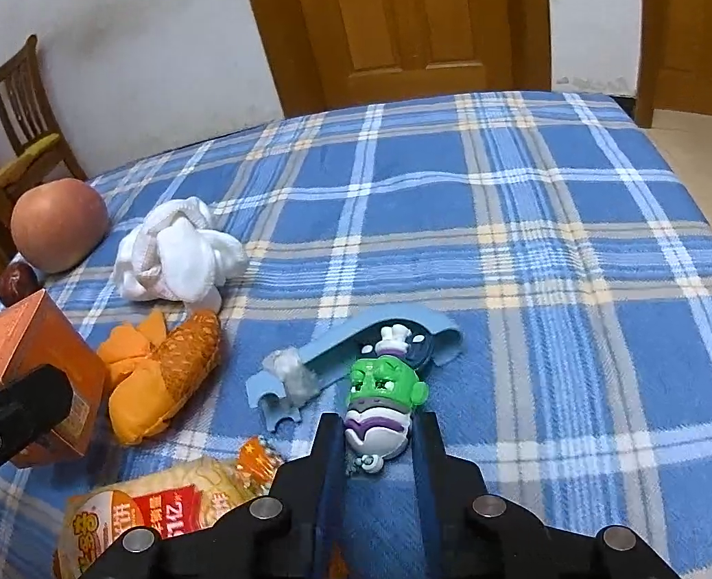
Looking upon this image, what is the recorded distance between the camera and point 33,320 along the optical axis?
0.111 m

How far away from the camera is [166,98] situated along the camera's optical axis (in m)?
1.453

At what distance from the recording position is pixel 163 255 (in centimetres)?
16.6

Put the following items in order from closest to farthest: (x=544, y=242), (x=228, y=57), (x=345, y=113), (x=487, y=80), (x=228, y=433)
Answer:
(x=228, y=433), (x=544, y=242), (x=345, y=113), (x=228, y=57), (x=487, y=80)

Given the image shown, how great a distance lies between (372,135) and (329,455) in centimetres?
23.1

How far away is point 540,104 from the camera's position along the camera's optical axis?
0.871ft

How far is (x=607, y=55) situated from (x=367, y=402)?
1.603 metres

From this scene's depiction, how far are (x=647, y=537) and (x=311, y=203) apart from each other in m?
0.217

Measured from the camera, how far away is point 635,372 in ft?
0.393

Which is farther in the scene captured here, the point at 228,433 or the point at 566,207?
the point at 566,207

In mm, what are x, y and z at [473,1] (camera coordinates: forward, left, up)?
(1270, -414, 1080)

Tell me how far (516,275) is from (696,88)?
6.591ft

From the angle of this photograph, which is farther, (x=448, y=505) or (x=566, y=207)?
(x=566, y=207)

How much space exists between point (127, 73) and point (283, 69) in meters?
0.655

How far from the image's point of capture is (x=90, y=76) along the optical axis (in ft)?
4.435

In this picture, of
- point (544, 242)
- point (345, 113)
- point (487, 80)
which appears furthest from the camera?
point (487, 80)

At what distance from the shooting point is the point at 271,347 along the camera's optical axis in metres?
0.166

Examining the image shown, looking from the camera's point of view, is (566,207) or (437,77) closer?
(566,207)

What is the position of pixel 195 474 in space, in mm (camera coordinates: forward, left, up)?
(113, 49, -55)

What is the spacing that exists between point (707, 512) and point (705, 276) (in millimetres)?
103

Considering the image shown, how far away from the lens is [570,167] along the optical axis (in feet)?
0.674

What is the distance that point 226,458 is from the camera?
5.30 inches

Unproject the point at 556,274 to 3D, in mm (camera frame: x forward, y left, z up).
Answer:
(157, -80, 7)
